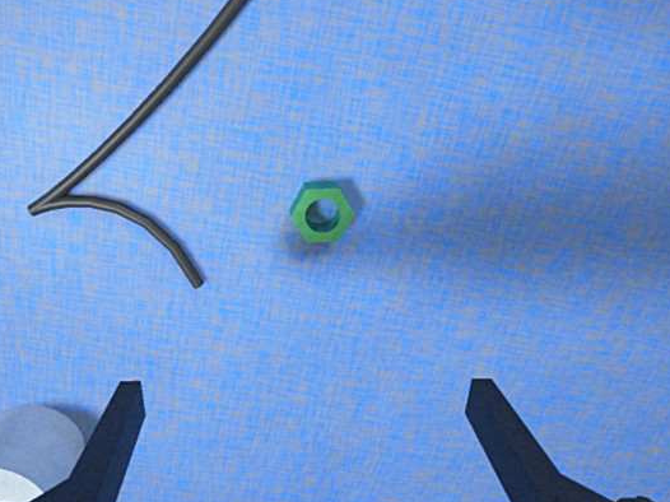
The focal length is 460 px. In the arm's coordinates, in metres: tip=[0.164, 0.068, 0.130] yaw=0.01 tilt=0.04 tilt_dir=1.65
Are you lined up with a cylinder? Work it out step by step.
Cylinder: pixel (13, 463)
Where the gripper would land: (294, 268)
Offset right in the image ≈ -0.140 m
Offset up in the image ≈ -0.088 m
Image right, in the arm's axes = (cos(yaw), sin(yaw)) = (cos(0.01), sin(0.01)) = (1.000, 0.010)
Image up, in the arm's axes = (-sin(yaw), cos(yaw)) = (-0.010, 1.000)
Move = offset right * image right + offset up * image up = -0.140 * (1.000, 0.010) + (-0.088) * (-0.010, 1.000) = (-0.139, -0.089) m
Target = tip + move = (0.164, 0.068) + (-0.139, -0.089) = (0.025, -0.021) m
Distance to move = sqrt((-0.139)^2 + (-0.089)^2) = 0.165 m
Lined up (within 0.02 m)? 0.165 >= 0.02, so no
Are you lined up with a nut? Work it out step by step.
Nut: pixel (327, 227)
Where the gripper would land: (294, 268)
Offset right in the image ≈ 0.015 m
Offset up in the image ≈ 0.026 m
Image right, in the arm's axes = (cos(yaw), sin(yaw)) = (cos(0.01), sin(0.01)) = (1.000, 0.010)
Image up, in the arm's axes = (-sin(yaw), cos(yaw)) = (-0.010, 1.000)
Move = offset right * image right + offset up * image up = 0.015 * (1.000, 0.010) + 0.026 * (-0.010, 1.000) = (0.015, 0.026) m
Target = tip + move = (0.164, 0.068) + (0.015, 0.026) = (0.179, 0.094) m
Distance to move = sqrt(0.015^2 + 0.026^2) = 0.030 m
Lined up (within 0.02 m)? 0.030 >= 0.02, so no
